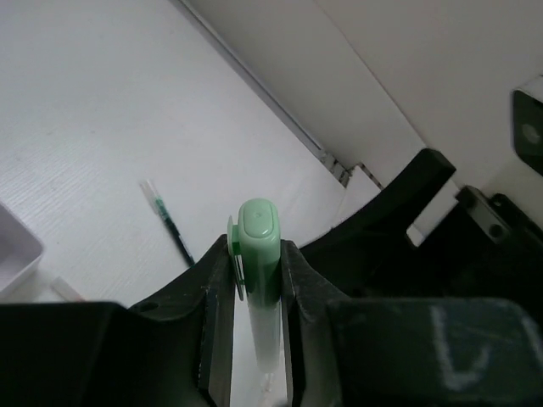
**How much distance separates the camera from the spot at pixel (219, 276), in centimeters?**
The spot at pixel (219, 276) sits about 9.9 centimeters away.

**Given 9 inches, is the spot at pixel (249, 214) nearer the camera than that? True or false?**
True.

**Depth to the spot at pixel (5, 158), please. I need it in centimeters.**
It's roughly 33.9 centimeters from the lens.

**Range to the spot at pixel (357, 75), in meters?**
0.604 meters, roughly.

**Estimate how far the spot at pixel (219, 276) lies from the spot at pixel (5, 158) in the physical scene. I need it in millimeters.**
Estimated: 361 millimeters.

